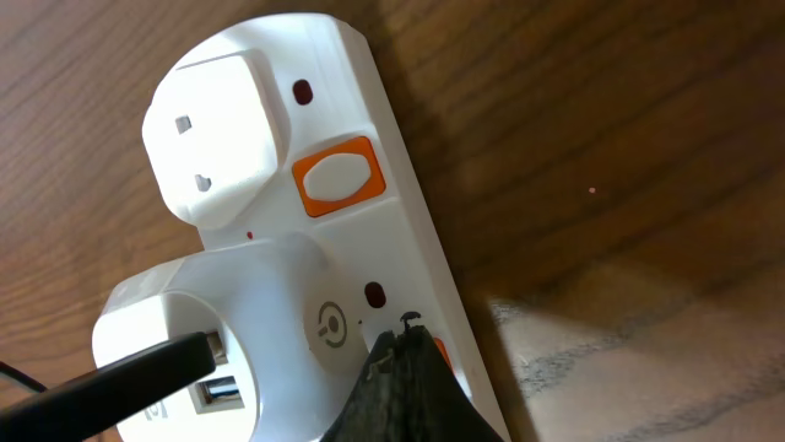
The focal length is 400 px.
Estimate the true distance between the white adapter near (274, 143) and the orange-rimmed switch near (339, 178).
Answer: 0.7 inches
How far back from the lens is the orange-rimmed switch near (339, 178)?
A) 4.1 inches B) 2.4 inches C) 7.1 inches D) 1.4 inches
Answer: A
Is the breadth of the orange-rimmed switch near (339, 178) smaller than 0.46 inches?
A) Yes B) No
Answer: B
